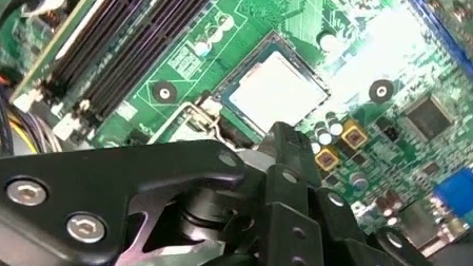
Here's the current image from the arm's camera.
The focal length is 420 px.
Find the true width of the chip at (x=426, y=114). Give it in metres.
roughly 0.016 m
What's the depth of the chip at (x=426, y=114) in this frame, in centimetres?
20.8 cm, roughly.
